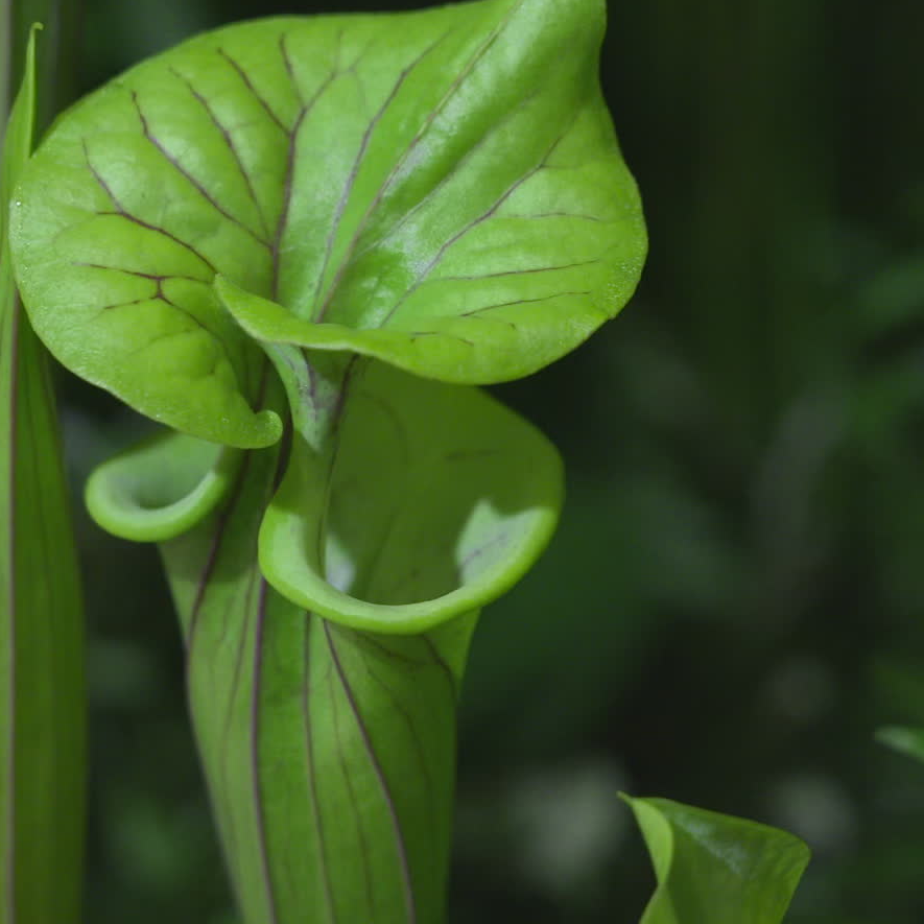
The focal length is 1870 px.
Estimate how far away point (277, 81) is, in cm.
25.7
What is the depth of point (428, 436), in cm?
26.6
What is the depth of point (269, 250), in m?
0.254
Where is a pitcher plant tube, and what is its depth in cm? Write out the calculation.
Pixel: (338, 381)
Opposite edges: (299, 919), (362, 20)
Apparent size = sqrt((362 - 299)**2 + (919 - 20)**2) = 901 px
Actual size ~ 12.0 cm
Depth = focal length * actual size / apparent size = 1870 * 12.0 / 901 = 24.9 cm
